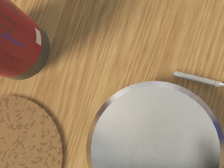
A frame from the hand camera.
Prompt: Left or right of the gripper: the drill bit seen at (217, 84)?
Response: right

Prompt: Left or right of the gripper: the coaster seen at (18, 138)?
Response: left

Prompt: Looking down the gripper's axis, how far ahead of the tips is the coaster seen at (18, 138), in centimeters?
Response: 5.9

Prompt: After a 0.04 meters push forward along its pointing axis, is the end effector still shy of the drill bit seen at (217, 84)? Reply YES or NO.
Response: YES.

